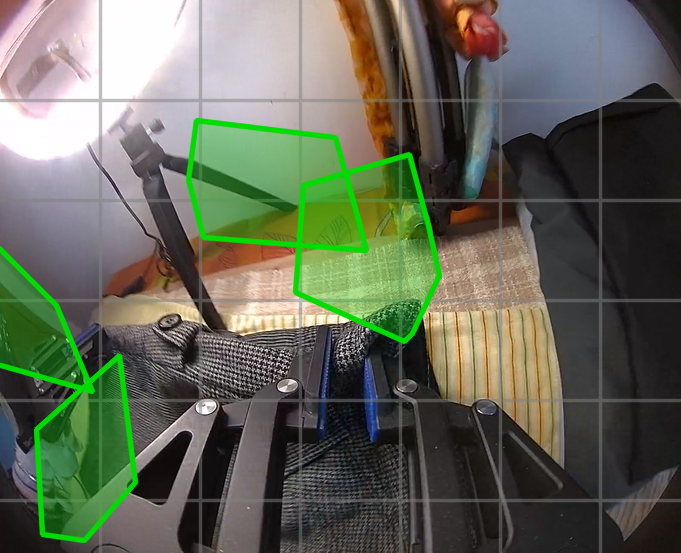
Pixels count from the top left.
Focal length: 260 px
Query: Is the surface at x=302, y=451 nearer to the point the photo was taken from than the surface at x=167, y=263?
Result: Yes.
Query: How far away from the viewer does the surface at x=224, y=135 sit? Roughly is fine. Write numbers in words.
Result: Twenty-one centimetres.
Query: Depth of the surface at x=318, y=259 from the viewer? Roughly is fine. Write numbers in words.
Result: Twenty-two centimetres.
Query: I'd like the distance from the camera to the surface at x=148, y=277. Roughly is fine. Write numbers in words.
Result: Thirty-one centimetres.
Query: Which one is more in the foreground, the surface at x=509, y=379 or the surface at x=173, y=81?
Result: The surface at x=509, y=379.
